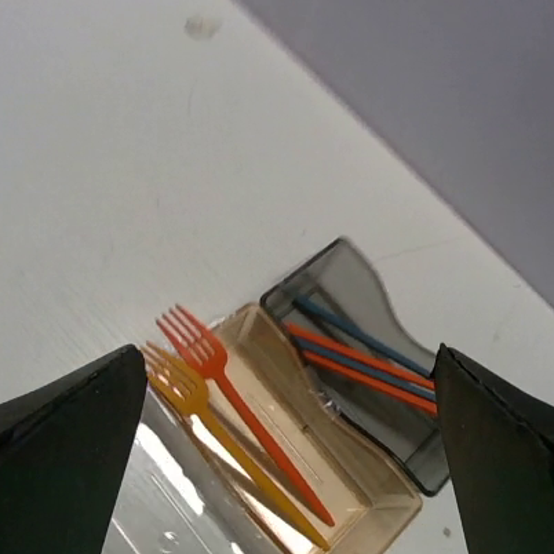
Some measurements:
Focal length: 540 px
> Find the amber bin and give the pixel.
[374, 542]
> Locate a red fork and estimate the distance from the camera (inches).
[252, 422], 12.9 in
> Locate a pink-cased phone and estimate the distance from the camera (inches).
I don't see a pink-cased phone.
